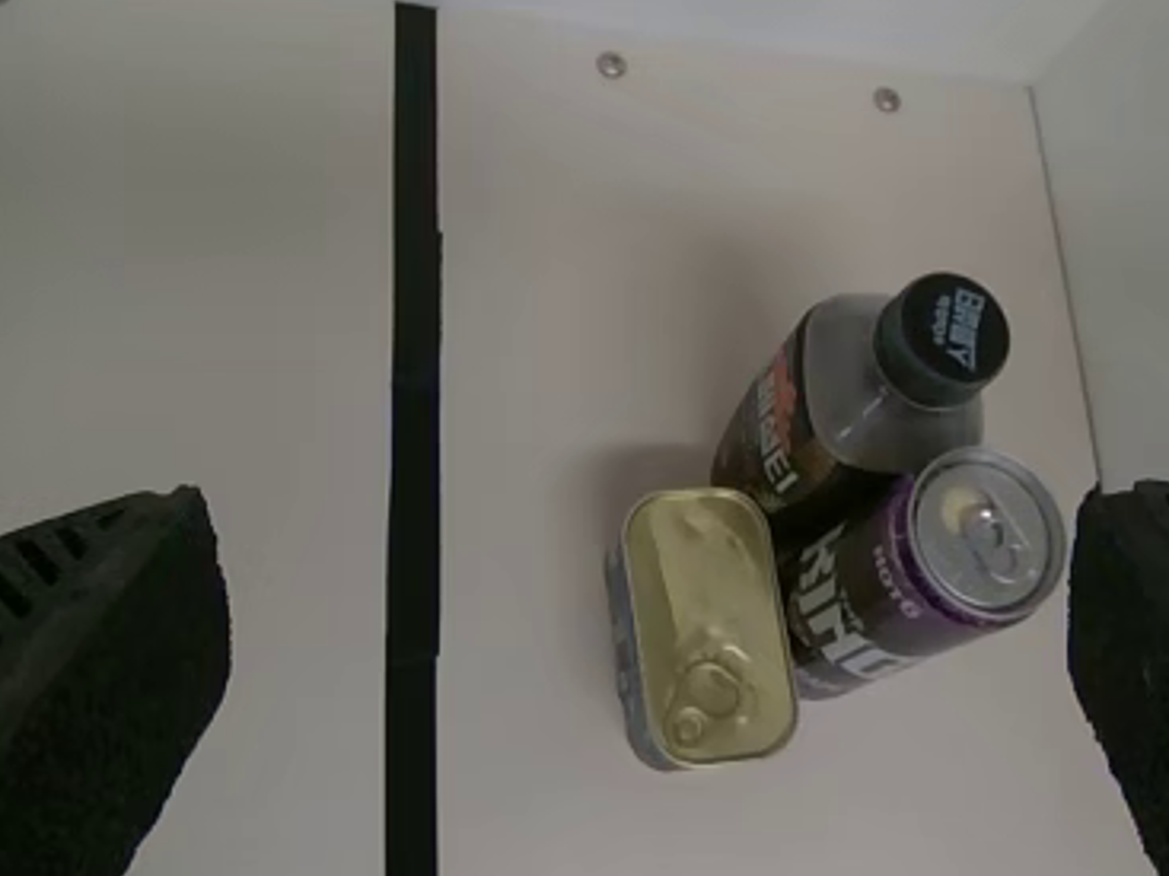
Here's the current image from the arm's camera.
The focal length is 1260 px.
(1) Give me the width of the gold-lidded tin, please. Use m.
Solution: roughly 0.061 meters
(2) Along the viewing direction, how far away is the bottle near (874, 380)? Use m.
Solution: roughly 0.404 meters
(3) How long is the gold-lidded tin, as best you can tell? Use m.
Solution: roughly 0.098 meters
